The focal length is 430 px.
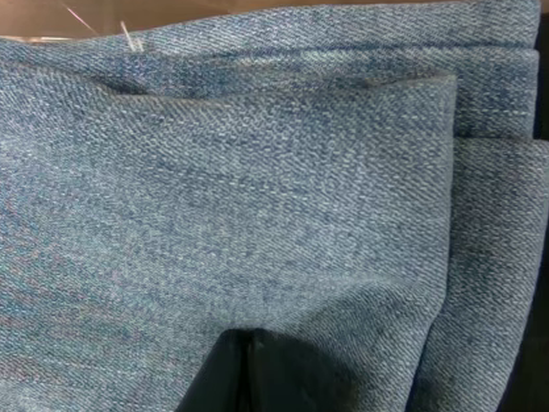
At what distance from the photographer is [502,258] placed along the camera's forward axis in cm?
9.7

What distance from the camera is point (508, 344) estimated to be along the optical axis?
9.9cm

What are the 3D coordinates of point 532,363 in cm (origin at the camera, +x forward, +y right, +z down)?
(11.2, 6.5, 4.0)

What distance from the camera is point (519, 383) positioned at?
0.367 feet

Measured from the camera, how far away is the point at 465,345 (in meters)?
0.099

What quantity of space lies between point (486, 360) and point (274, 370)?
55 mm

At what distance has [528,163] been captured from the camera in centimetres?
9.3

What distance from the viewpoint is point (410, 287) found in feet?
0.316

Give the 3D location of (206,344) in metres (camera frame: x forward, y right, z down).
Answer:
(0.096, -0.016, 0.031)

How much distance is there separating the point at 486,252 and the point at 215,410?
6.8cm

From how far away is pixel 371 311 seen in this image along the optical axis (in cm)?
9.7

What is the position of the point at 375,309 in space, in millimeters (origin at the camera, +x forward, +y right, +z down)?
(97, 22, 23)

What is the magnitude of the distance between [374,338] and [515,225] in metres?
0.039

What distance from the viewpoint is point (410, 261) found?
9.5cm

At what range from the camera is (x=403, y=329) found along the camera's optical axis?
9.7 cm

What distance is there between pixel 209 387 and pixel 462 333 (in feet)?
0.201
